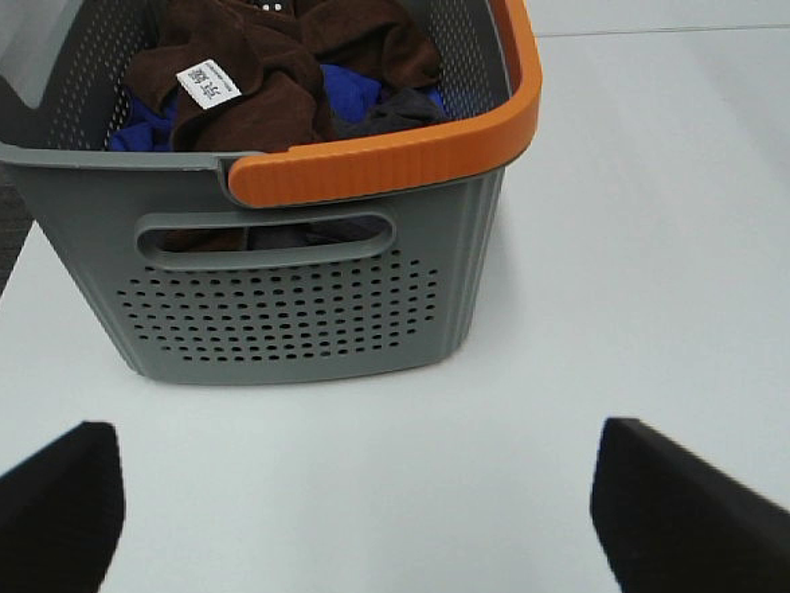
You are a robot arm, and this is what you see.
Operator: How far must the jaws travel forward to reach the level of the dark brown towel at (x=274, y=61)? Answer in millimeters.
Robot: Roughly 360mm
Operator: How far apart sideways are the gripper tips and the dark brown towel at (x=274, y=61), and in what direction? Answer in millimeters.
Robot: 49mm to the left
